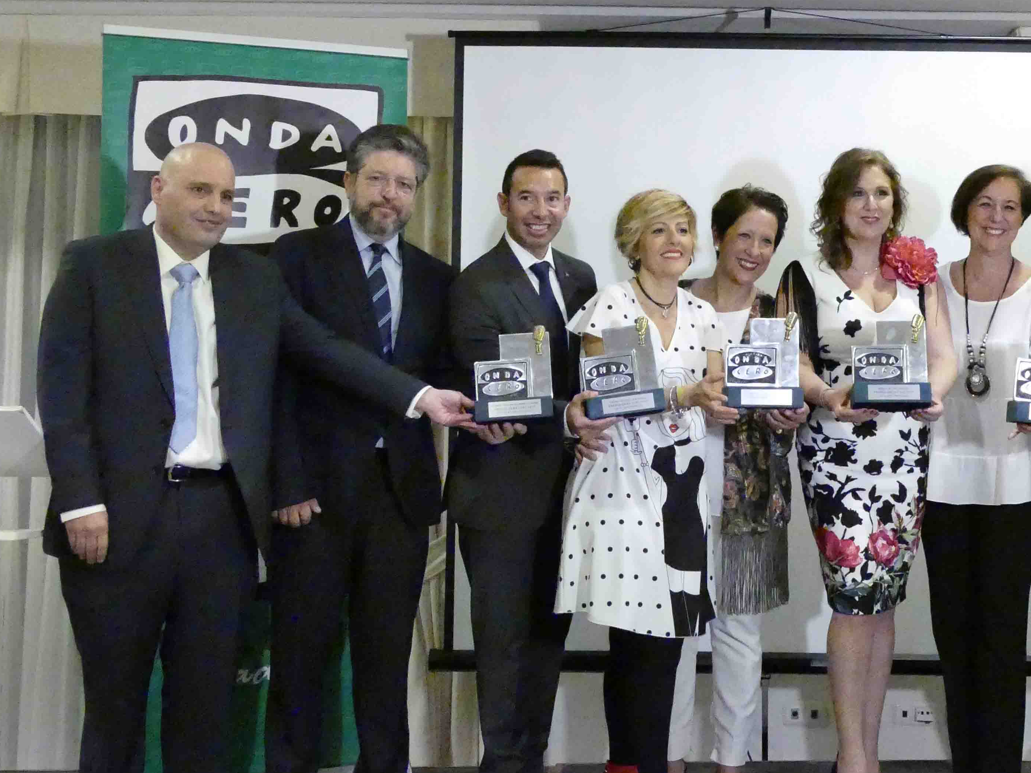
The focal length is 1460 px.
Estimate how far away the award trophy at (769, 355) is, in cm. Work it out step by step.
Edges: (764, 317), (764, 409)
Actual span ≈ 22.4 cm
Span in pixels = 409 − 317 = 92 px
Distance from the camera = focal length × actual span ÷ span in pixels = 1460 × 22.4 ÷ 92 = 355.5 cm
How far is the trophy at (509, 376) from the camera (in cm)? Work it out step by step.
Edges: (515, 333), (515, 421)
Actual span ≈ 20.9 cm
Span in pixels = 421 − 333 = 88 px
Distance from the camera = focal length × actual span ÷ span in pixels = 1460 × 20.9 ÷ 88 = 346.7 cm
